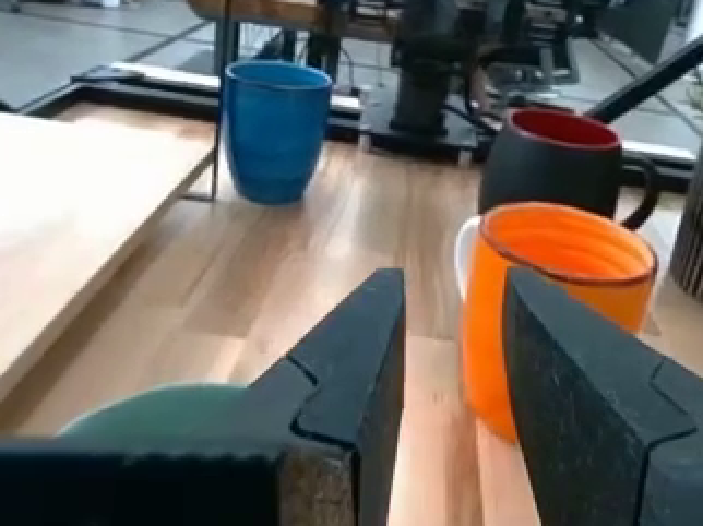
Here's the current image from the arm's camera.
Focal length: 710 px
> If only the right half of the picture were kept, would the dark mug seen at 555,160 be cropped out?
no
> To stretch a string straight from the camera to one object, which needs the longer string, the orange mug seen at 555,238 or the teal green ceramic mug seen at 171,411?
the orange mug
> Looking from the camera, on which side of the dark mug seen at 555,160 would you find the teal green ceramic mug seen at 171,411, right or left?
left
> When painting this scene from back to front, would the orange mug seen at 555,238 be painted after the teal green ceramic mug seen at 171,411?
no
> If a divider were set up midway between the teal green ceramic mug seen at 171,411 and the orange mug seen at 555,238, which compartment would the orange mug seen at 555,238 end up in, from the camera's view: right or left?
right
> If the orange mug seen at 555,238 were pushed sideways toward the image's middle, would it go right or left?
left
